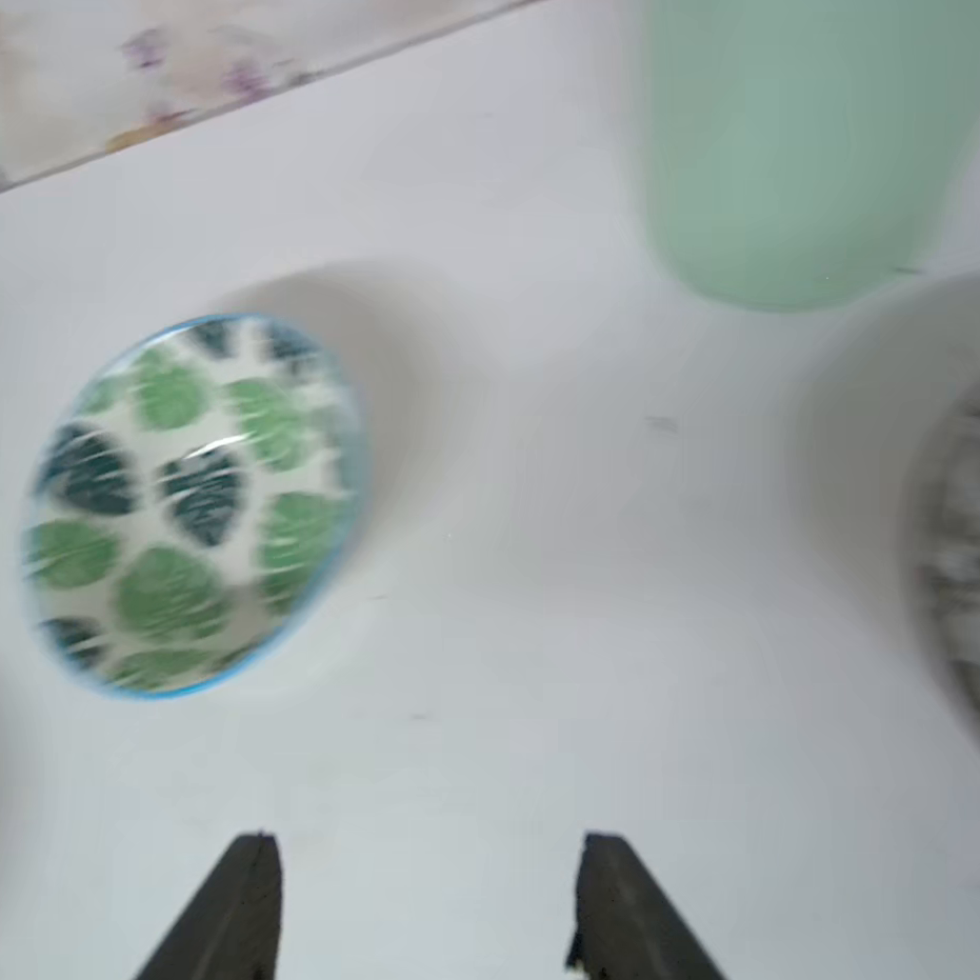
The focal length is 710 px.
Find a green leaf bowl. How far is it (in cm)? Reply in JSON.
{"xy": [201, 472], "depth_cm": 28.3}
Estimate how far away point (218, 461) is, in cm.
28.3
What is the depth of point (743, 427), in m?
0.239
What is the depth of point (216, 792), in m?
0.248
